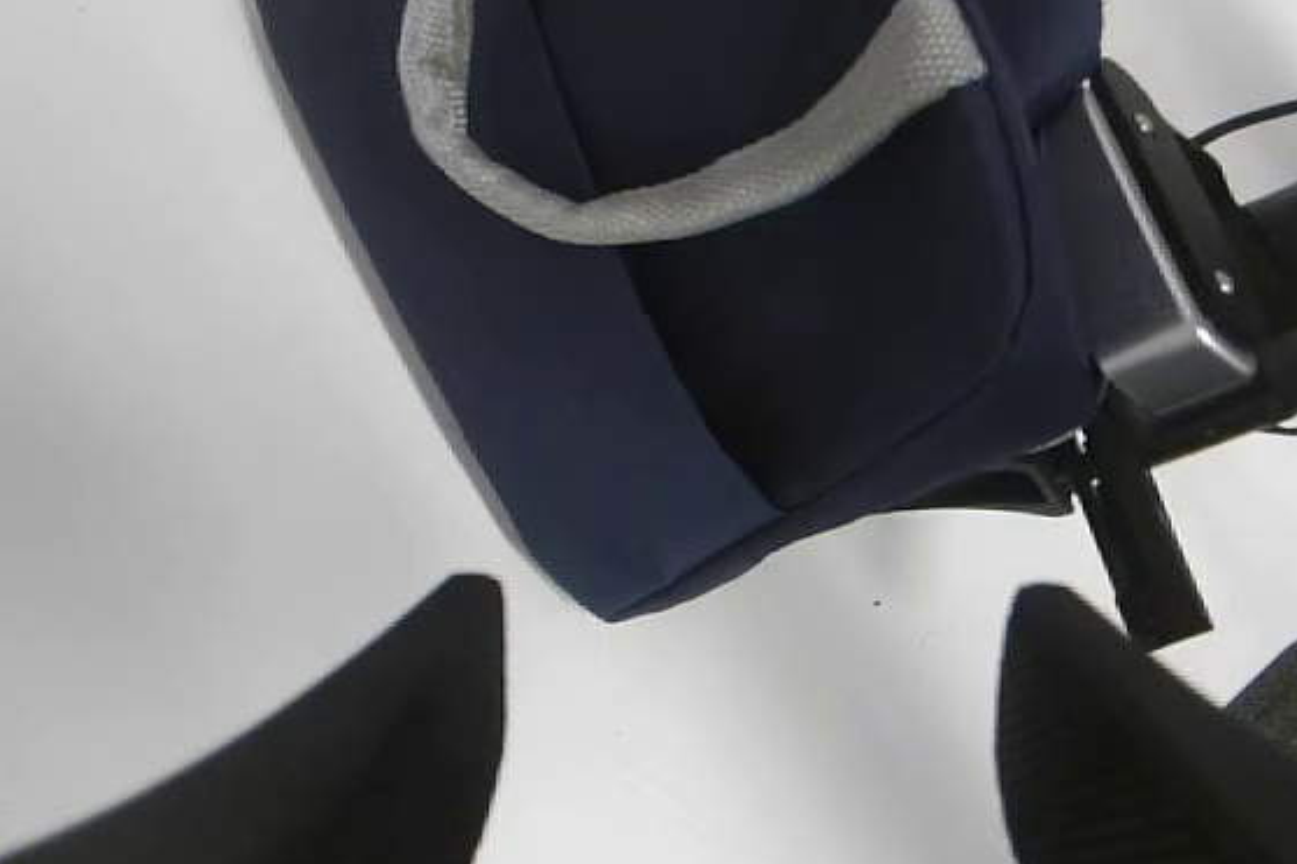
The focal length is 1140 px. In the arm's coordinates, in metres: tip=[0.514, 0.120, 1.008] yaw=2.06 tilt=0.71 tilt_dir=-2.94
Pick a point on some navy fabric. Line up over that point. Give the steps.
Navy fabric: at (678, 408)
Going straight down, the gripper lands at: (556, 729)
Error right in the picture ≈ 0.015 m
Error up in the picture ≈ 0.073 m
Picture right, in the arm's axes = (cos(yaw), sin(yaw)) = (cos(2.06), sin(2.06)) = (-0.470, 0.883)
Picture up, in the arm's axes = (-sin(yaw), cos(yaw)) = (-0.883, -0.470)
Move = error right * picture right + error up * picture up = 0.015 * (-0.470, 0.883) + 0.073 * (-0.883, -0.470) = (-0.072, -0.021) m
Target = tip + move = (0.514, 0.120) + (-0.072, -0.021) = (0.442, 0.099) m
Distance to move = sqrt((-0.072)^2 + (-0.021)^2) = 0.075 m
Lined up to begin with (within 0.02 m)? 0.075 >= 0.02, so no
